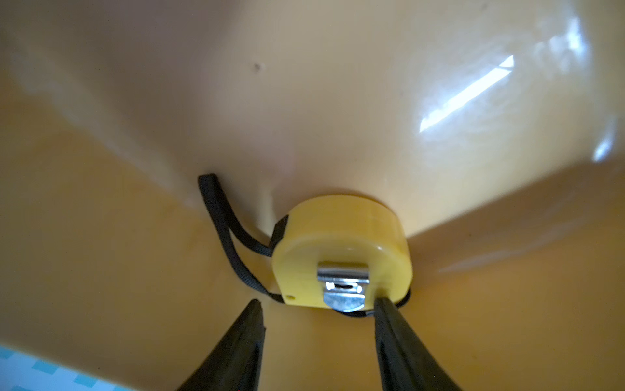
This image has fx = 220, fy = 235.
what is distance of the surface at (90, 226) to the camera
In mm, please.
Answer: It's about 79 millimeters away.
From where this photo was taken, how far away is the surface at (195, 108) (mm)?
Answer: Maybe 75 millimeters.
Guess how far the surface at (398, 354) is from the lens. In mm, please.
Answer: 65 millimeters or so.
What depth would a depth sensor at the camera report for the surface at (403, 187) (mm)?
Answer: Maybe 82 millimeters.
